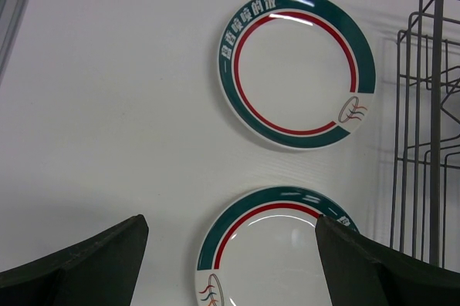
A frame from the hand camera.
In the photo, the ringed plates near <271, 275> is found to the right of the gripper.
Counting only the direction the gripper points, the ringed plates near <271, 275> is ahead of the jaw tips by 0.060 m.
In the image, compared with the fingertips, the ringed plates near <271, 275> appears lower.
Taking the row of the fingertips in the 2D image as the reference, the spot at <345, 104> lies above it.
